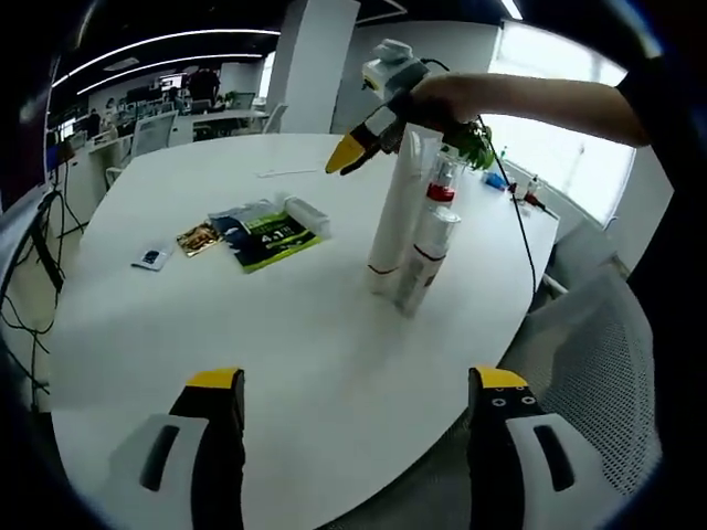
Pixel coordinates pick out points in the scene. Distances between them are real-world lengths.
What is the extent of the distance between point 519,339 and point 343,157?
0.350 meters

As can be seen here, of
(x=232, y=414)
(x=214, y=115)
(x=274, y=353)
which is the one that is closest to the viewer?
(x=232, y=414)

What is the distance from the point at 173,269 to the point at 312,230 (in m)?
0.206

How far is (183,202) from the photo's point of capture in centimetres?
35.0

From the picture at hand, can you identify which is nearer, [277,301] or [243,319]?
[243,319]

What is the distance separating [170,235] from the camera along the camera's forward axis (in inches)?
10.73

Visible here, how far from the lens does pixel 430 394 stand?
187 millimetres

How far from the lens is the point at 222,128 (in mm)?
2413

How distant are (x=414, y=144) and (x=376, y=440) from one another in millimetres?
242

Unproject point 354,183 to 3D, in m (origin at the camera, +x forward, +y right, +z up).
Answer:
(0.557, -0.009, 0.202)

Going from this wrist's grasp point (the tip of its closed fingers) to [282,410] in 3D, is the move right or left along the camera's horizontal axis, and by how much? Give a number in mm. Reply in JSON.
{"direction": "left", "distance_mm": 58}

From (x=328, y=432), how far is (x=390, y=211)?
19.9cm

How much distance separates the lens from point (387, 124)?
0.721 ft

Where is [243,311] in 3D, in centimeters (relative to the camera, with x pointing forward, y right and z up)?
(21.6, -11.7, -4.8)

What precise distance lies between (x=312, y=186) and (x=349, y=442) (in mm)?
479

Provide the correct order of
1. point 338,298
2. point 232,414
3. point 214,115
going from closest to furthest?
point 232,414, point 338,298, point 214,115

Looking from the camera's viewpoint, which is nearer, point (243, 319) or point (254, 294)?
point (243, 319)

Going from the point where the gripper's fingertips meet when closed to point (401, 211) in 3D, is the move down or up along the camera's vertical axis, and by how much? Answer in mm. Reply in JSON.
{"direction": "up", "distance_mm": 100}

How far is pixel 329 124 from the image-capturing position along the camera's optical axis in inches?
107.81

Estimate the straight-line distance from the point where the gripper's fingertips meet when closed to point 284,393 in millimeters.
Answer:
90

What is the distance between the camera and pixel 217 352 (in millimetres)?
174

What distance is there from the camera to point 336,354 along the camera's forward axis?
205 millimetres

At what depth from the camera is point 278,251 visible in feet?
0.977

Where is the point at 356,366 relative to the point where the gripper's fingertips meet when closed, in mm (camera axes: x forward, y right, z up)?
(76, 1, -42)

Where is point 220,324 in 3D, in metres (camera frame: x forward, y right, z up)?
(0.197, -0.136, -0.058)

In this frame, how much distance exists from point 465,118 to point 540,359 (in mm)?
322

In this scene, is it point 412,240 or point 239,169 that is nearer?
point 412,240
